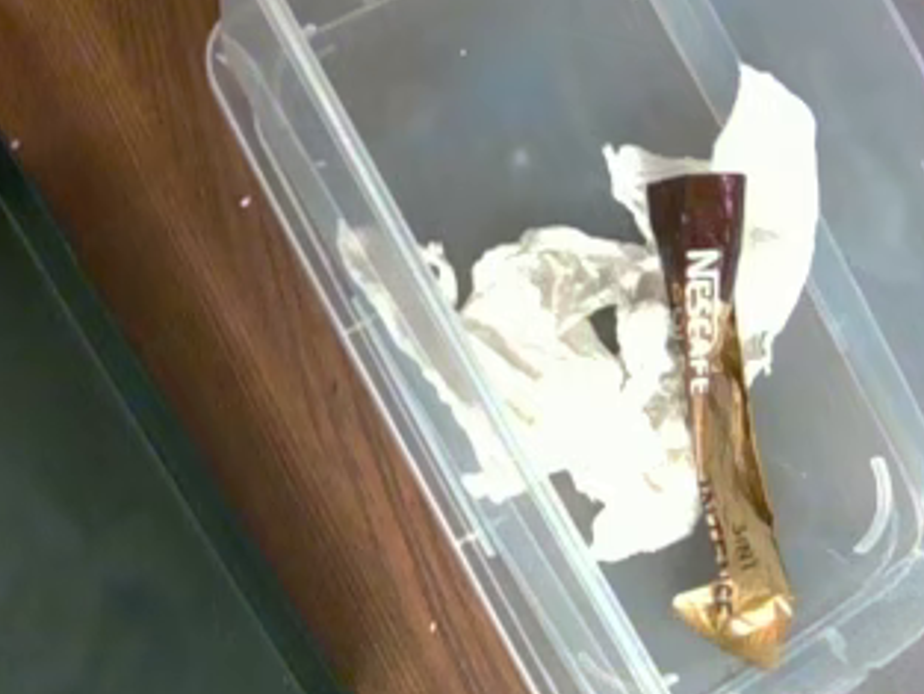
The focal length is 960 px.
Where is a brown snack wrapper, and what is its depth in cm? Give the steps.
Location: (739, 609)
Endpoints: (705, 174), (737, 654)
Apparent size = sqrt((737 - 705)**2 + (654 - 174)**2) = 481 px
Actual size ~ 16.9 cm
Depth = focal length * actual size / apparent size = 960 * 16.9 / 481 = 33.7 cm
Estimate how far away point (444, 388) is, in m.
0.318
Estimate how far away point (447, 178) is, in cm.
35.2
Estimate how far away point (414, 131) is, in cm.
35.1
